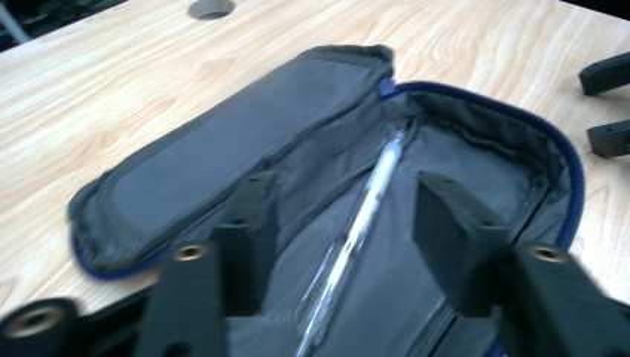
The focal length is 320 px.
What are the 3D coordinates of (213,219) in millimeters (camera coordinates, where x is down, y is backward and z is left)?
(21, -160, 50)

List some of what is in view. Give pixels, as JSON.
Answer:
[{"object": "clear pen", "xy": [367, 213]}]

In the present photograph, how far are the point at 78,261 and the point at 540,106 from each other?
324mm

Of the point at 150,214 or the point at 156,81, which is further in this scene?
the point at 156,81

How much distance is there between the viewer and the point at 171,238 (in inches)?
6.00

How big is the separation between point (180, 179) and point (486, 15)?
13.28 inches

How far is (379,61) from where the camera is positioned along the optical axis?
213 millimetres

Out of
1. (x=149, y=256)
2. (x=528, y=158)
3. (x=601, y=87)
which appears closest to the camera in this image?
(x=149, y=256)

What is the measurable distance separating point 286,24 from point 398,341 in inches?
11.76

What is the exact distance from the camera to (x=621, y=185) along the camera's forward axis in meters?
0.207

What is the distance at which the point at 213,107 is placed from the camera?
9.20 inches

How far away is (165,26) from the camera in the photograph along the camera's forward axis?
32.9 cm

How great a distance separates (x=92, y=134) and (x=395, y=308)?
0.244 meters

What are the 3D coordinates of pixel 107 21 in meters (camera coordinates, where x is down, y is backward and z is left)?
(-0.165, -0.336, 0.217)

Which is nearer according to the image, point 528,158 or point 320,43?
point 528,158

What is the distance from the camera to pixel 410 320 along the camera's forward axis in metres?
0.152

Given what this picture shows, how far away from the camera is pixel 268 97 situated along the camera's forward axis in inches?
8.77

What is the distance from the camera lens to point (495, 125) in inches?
7.57
